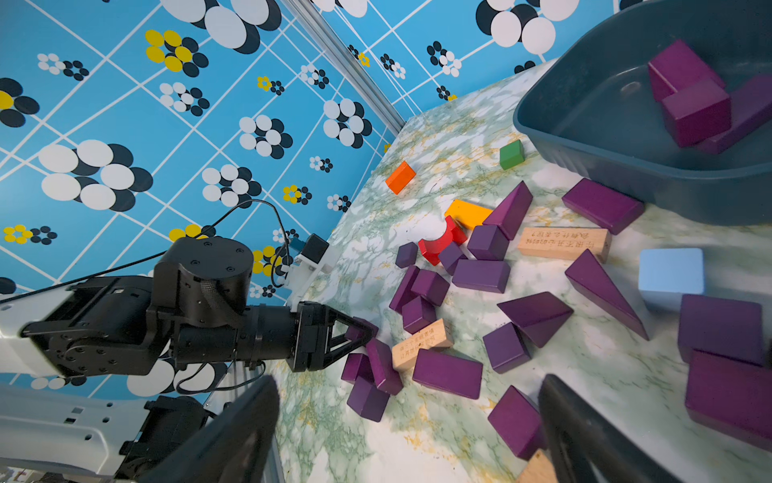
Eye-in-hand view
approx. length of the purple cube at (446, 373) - 6 centimetres.
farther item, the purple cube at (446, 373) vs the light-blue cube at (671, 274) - The purple cube.
